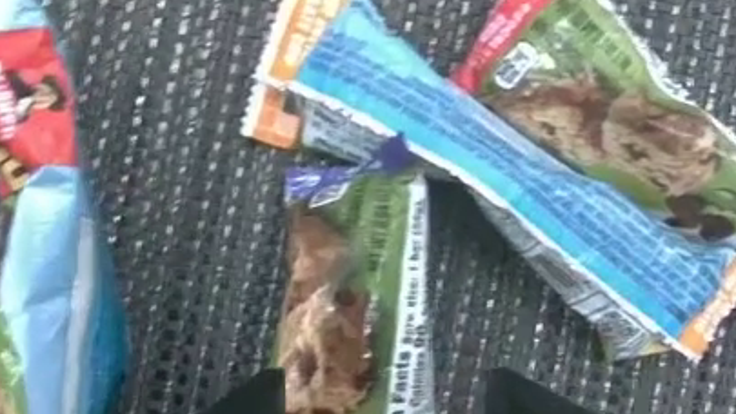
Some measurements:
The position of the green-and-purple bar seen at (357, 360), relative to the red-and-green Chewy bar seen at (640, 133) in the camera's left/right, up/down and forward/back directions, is 67 mm to the left, 52 mm down and 10 mm back.
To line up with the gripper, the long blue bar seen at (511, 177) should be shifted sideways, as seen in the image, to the left.
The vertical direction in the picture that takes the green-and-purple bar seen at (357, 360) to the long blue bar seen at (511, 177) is up.
